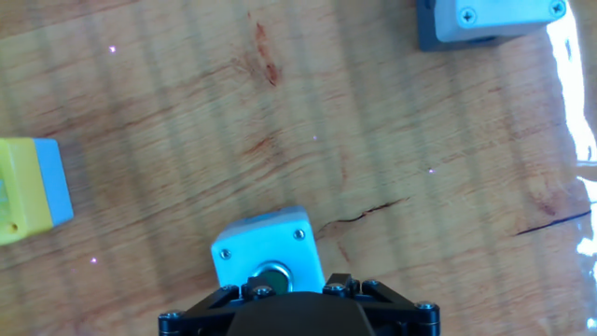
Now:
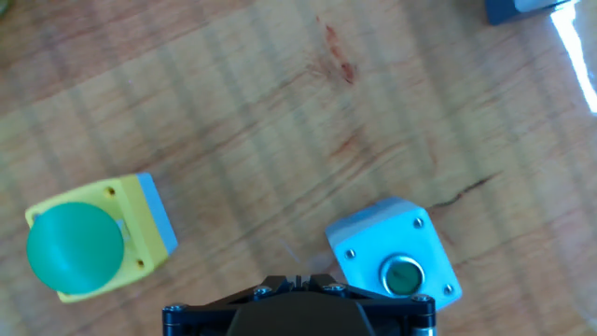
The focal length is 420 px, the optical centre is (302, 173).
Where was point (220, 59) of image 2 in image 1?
[145, 38]
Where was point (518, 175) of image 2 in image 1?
[425, 205]
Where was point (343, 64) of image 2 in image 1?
[268, 65]
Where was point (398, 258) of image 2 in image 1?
[272, 265]
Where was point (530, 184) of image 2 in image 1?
[436, 215]
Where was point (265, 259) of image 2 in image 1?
[159, 246]
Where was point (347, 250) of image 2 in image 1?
[223, 250]
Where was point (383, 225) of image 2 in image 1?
[263, 230]
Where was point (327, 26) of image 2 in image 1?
[258, 24]
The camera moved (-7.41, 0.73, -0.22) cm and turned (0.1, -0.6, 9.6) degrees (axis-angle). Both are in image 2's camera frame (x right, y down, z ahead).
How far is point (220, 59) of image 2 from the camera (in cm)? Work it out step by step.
In image 1: (145, 38)
Lens distortion: small
With the camera's turn undone = (145, 38) rotated by (-0.1, 0.6, -9.6) degrees = (130, 67)
Shift in x = 130 - 220 = -90 px
Pixels from centre = 130 - 302 = -172 px
Depth = (focal length × move right - pixels from centre × move ahead) / shift = (420 × (-7.41) - (-172) × (-0.22)) / (-90) = (-3112.2 - 37.84) / (-90) = -3150.04 / (-90) = 35.0 cm
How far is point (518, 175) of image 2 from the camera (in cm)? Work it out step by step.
In image 1: (425, 205)
Lens distortion: small
With the camera's turn undone = (425, 205) rotated by (-0.1, 0.6, -9.6) degrees = (433, 184)
Shift in x = 433 - 518 = -85 px
Pixels from centre = 433 - 302 = 131 px
Depth = (focal length × move right - pixels from centre × move ahead) / shift = (420 × (-7.41) - 131 × (-0.22)) / (-85) = (-3112.2 - (-28.82)) / (-85) = -3083.38 / (-85) = 36.3 cm
